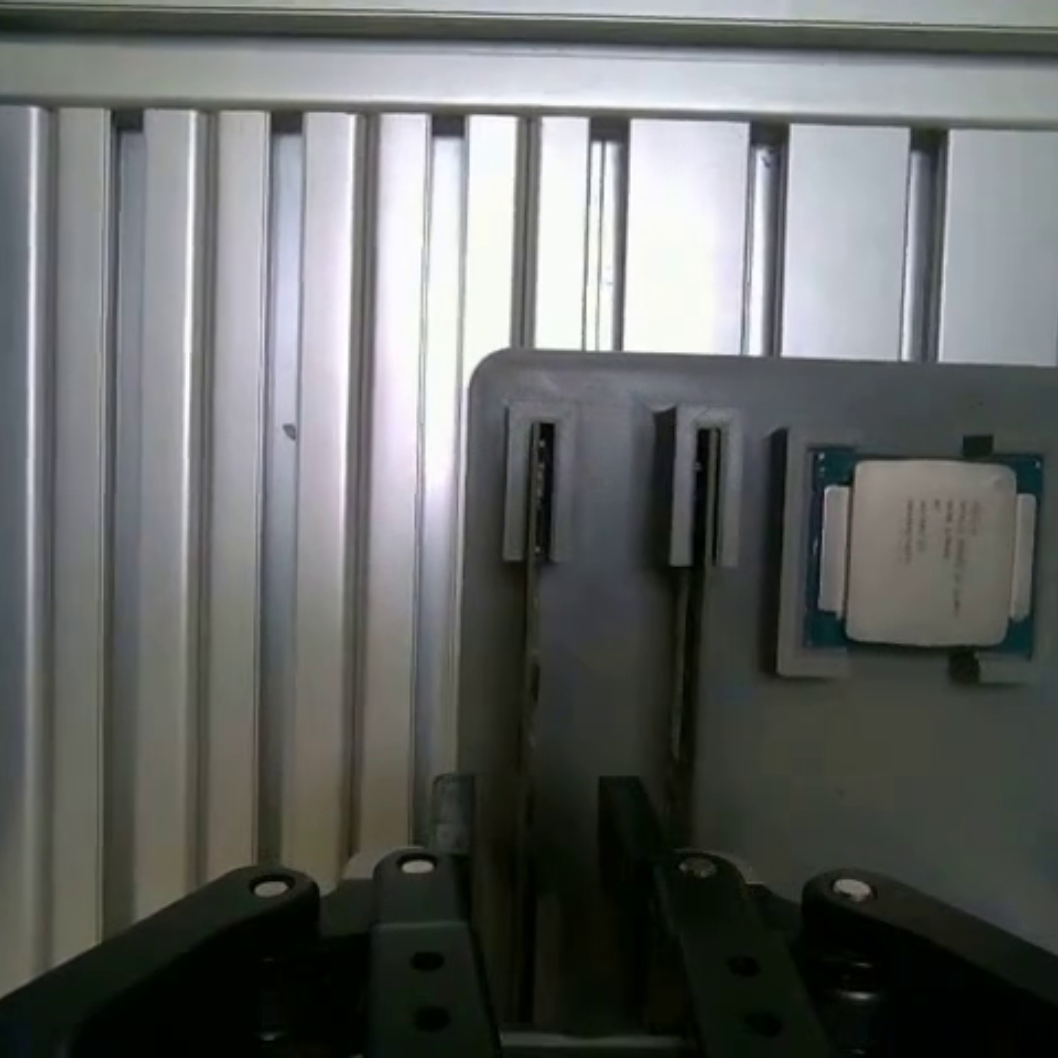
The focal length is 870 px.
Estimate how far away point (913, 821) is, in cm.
21.2
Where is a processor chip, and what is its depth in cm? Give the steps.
Position in the image: (929, 583)
Opposite edges: (927, 647), (934, 462)
Size in pixels = √((934 - 927)² + (647 - 462)²) = 185 px
Physical size ≈ 4.2 cm
Depth = focal length × physical size / size in pixels = 870 × 4.2 / 185 = 19.8 cm
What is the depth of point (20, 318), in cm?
22.0
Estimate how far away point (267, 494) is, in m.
0.223
